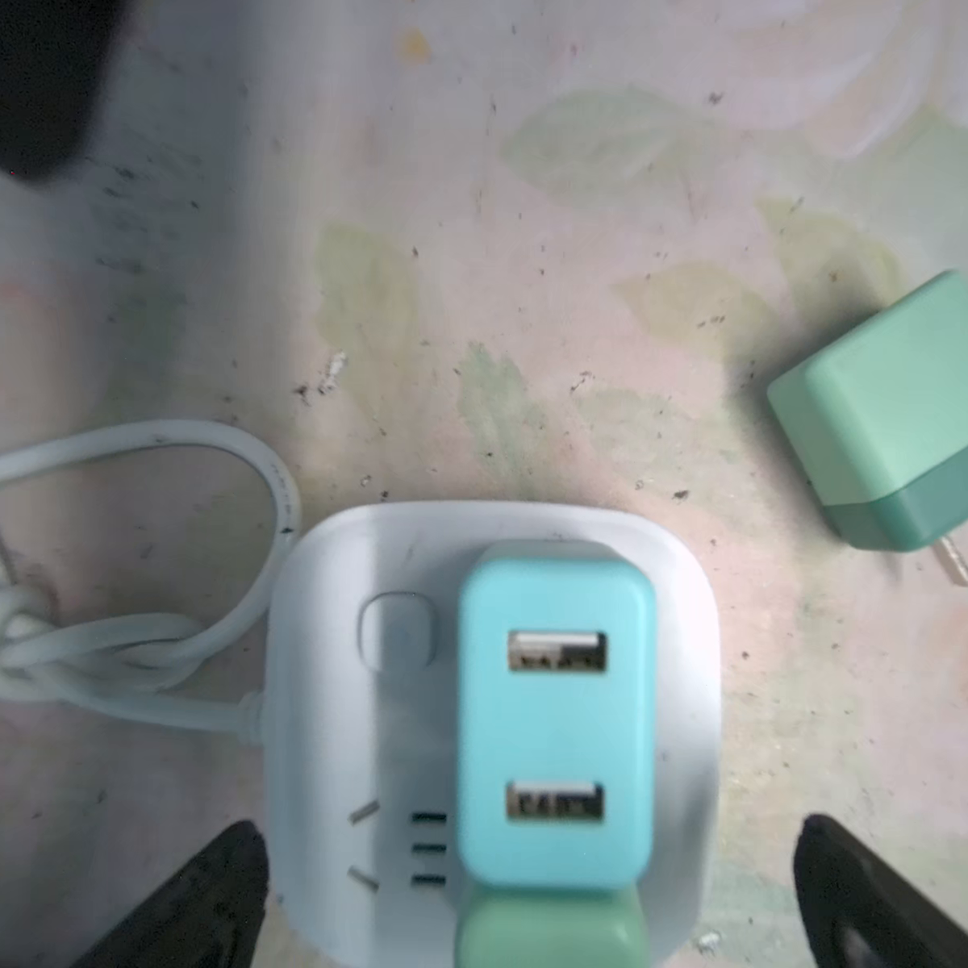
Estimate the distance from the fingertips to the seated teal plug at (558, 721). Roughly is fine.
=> The gap between the jaw tips and the seated teal plug at (558, 721) is about 4 centimeters.
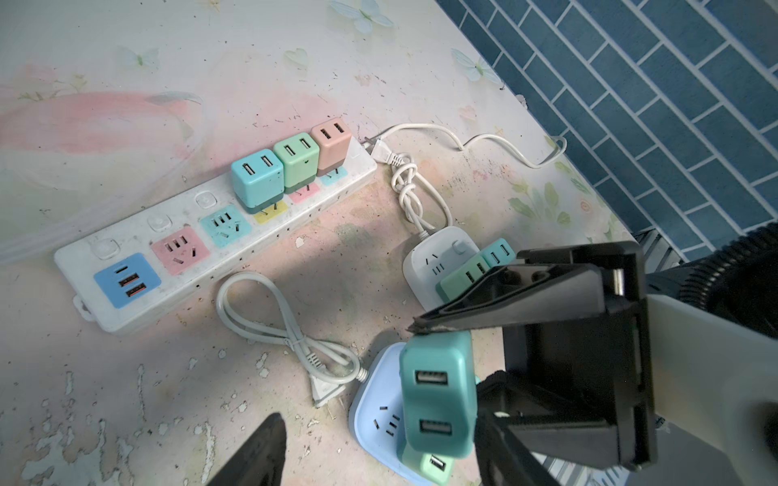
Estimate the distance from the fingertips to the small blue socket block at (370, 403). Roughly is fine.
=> The gap between the jaw tips and the small blue socket block at (370, 403) is about 17 centimeters.
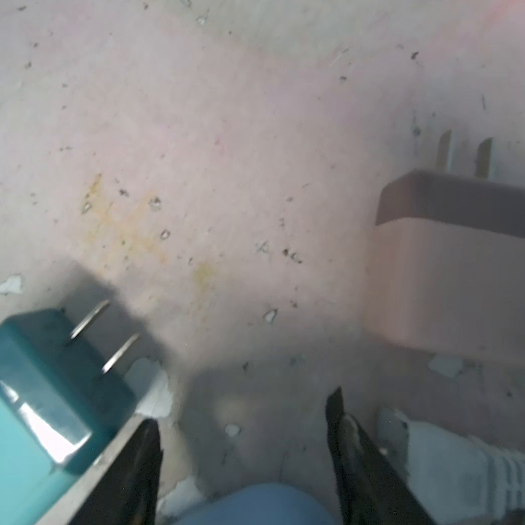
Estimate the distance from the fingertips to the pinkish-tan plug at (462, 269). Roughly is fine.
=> The gap between the jaw tips and the pinkish-tan plug at (462, 269) is about 7 centimeters.
